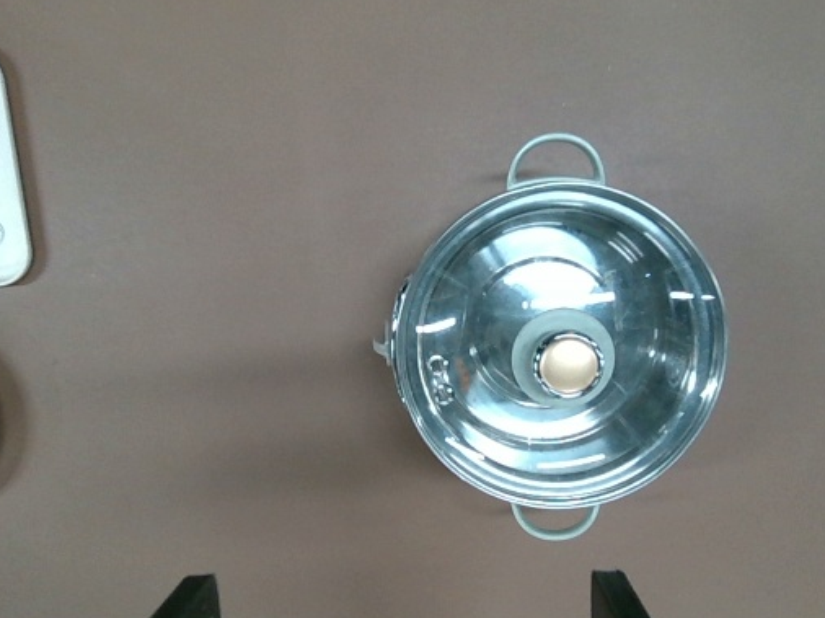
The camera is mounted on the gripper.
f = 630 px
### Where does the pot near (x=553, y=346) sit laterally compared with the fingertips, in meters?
0.082 right

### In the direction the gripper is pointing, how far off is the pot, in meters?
0.253

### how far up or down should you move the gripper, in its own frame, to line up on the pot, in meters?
0.035 up

